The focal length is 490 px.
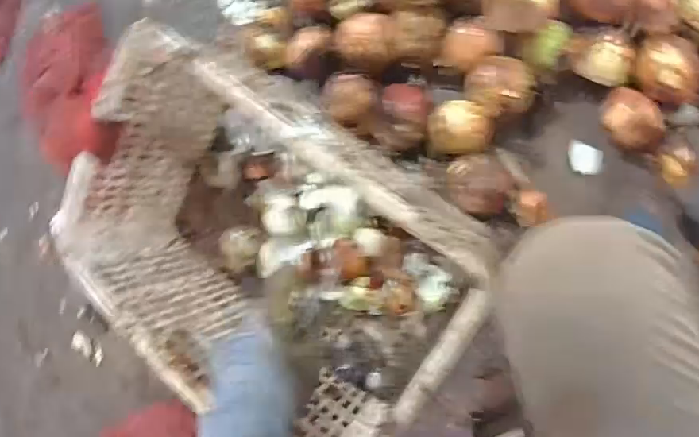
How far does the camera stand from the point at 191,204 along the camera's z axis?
32.64 inches

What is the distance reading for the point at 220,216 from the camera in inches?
31.61

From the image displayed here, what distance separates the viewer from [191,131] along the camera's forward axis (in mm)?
747

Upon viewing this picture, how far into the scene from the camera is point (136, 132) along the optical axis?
25.70 inches

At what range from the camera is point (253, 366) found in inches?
13.71

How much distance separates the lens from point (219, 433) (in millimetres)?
332

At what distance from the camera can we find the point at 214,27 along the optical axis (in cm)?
85.0

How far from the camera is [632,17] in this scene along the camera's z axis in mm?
491

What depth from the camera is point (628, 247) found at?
0.227 m
